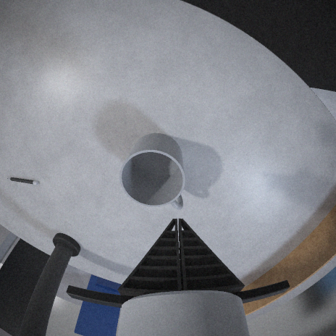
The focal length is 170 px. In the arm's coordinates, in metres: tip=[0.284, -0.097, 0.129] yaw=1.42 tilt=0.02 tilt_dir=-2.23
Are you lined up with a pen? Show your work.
Pen: at (23, 180)
Going straight down, the gripper lands at: (175, 148)
Error right in the image ≈ -0.365 m
Error up in the image ≈ -0.068 m
Image right, in the arm's axes = (cos(yaw), sin(yaw)) = (cos(1.42), sin(1.42)) = (0.150, 0.989)
Image up, in the arm's axes = (-sin(yaw), cos(yaw)) = (-0.989, 0.150)
Move = error right × image right + error up × image up = -0.365 × (0.150, 0.989) + (-0.068) × (-0.989, 0.150) = (0.013, -0.371) m
Target = tip + move = (0.284, -0.097) + (0.013, -0.371) = (0.297, -0.468) m
Distance to move = √(0.013² + (-0.371)²) = 0.371 m
Lined up (within 0.02 m)? 0.371 ≥ 0.02, so no
